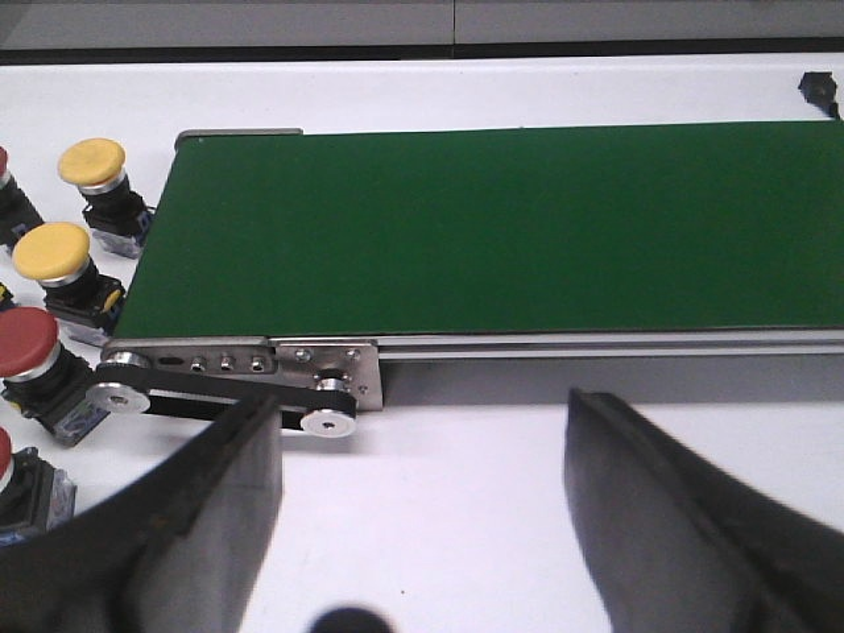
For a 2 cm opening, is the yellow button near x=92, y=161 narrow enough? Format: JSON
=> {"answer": false}
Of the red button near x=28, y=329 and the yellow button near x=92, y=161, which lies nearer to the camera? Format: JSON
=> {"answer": "red button"}
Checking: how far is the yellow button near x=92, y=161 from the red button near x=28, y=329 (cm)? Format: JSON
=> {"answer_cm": 11.9}
